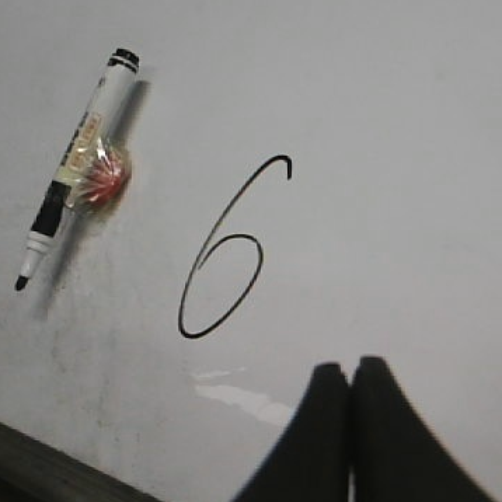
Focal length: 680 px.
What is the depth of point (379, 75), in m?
0.319
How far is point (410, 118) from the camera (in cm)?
30.2
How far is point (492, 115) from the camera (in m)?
0.282
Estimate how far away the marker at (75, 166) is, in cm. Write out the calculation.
True span ≈ 14.0 cm
Edges: (17, 290), (130, 52)
Apparent span = √((130 - 17)² + (290 - 52)²) = 263 px
Distance = focal length · true span / apparent span = 680 · 14.0 / 263 = 36.2 cm
